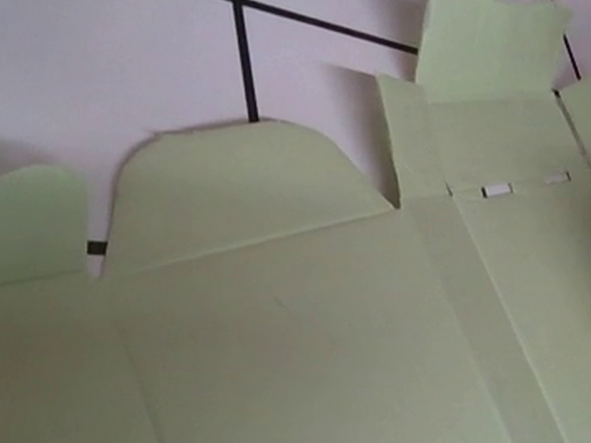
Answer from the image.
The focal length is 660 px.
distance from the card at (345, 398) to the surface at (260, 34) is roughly 13.2 centimeters
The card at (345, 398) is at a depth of 19.2 centimeters.
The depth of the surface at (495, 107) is 29.4 centimeters.
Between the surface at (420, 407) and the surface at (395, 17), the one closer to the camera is the surface at (420, 407).
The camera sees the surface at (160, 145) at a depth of 20.2 centimeters.
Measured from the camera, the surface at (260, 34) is 24.3 centimeters away.
